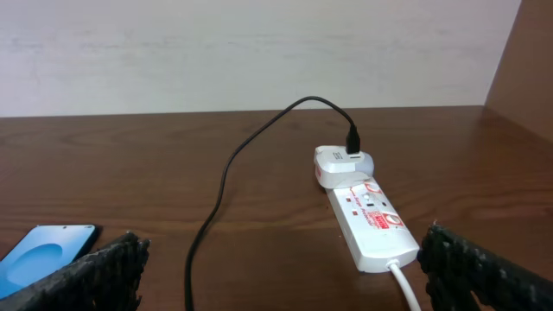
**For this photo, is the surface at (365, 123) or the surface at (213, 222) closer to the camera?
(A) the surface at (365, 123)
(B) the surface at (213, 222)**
B

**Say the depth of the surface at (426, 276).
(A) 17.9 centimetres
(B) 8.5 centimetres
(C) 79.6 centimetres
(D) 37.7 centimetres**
B

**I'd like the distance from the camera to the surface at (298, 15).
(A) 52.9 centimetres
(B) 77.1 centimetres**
A

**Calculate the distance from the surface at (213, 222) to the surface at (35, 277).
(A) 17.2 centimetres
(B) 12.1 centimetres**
A

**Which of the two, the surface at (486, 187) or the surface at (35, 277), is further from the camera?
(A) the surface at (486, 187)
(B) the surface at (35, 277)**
A

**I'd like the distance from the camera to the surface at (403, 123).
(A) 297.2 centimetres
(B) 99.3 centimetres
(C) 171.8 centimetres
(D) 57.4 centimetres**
D

